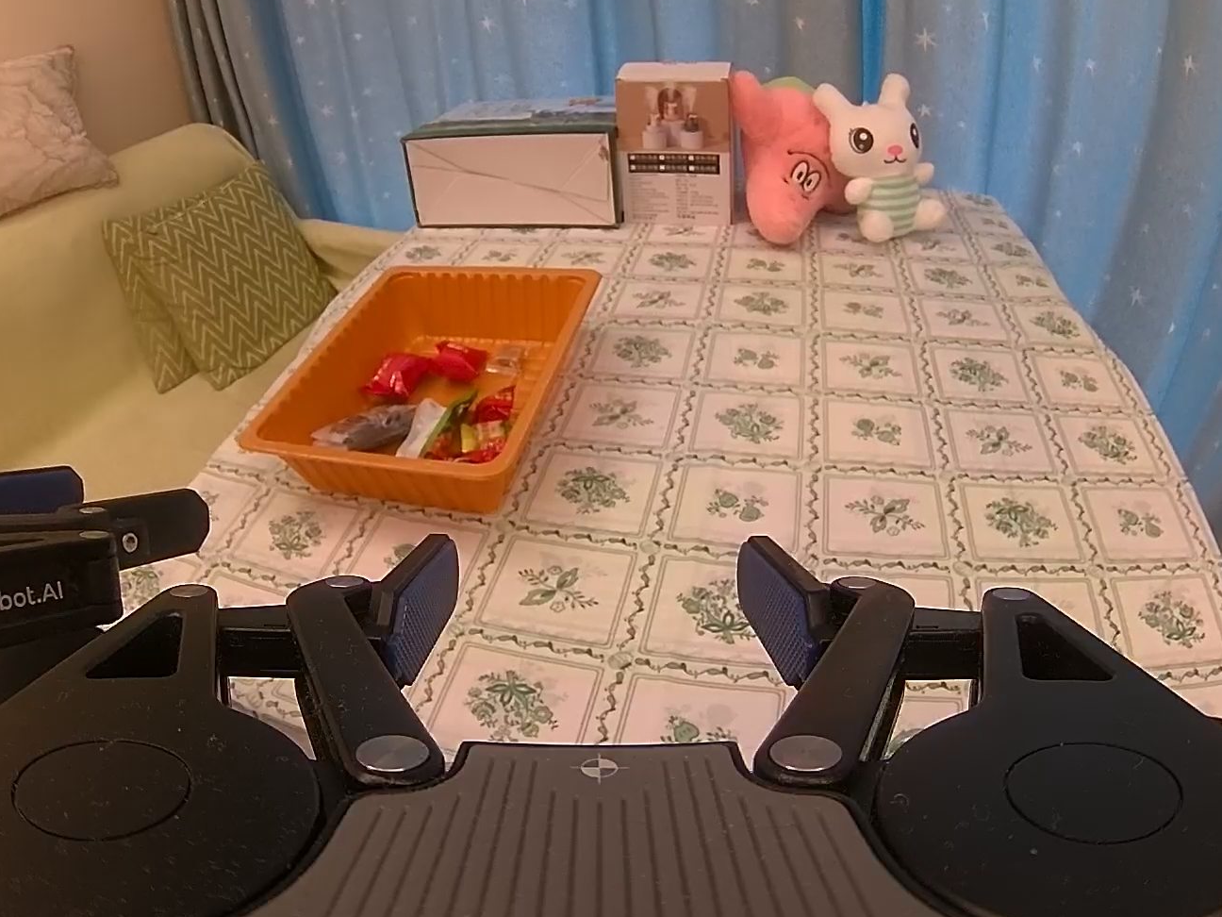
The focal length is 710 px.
[request] Farther one, the snack seen at column 398, row 373 or the pink carrot plush seen at column 796, row 181?
[A] the pink carrot plush
[B] the snack
[reply] A
[request] Does a 30 cm opening suffice to grasp the small box seen at column 675, row 135 across its width?
[A] No
[B] Yes
[reply] B
